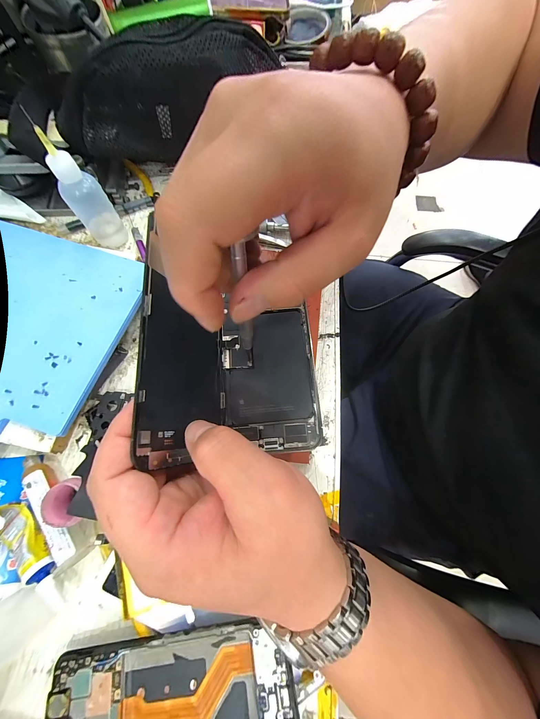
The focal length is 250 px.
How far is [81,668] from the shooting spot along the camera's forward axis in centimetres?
16.1

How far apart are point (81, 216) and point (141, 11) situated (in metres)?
0.367

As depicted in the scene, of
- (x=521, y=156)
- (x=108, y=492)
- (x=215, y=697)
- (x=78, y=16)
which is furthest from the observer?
(x=78, y=16)

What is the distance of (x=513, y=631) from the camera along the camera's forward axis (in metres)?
0.270

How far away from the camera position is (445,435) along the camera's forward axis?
251 millimetres

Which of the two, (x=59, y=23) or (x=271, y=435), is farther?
(x=59, y=23)

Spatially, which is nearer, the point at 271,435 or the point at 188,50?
the point at 271,435

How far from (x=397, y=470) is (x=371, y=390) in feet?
0.446

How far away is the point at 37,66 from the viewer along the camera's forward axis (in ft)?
1.085

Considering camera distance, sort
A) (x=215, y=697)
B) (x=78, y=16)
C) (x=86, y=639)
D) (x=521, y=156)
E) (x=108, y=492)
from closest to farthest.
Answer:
(x=108, y=492), (x=215, y=697), (x=86, y=639), (x=521, y=156), (x=78, y=16)

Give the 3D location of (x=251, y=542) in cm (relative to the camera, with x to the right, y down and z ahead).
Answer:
(-0.7, 7.4, 10.2)

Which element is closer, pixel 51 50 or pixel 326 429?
pixel 326 429

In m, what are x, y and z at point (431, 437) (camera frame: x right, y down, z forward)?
(0.176, 0.085, 0.273)

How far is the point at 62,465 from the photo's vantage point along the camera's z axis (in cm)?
21.4

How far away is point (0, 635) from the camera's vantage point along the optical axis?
151 millimetres

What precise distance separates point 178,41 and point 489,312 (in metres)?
0.386

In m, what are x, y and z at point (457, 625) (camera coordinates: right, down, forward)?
(0.132, 0.187, 0.176)

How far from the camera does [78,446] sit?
216 mm

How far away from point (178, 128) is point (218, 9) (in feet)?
0.946

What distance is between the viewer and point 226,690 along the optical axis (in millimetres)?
153

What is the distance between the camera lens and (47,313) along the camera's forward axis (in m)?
0.230

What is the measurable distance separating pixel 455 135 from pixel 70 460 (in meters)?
0.438

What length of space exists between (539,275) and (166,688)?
0.401 meters
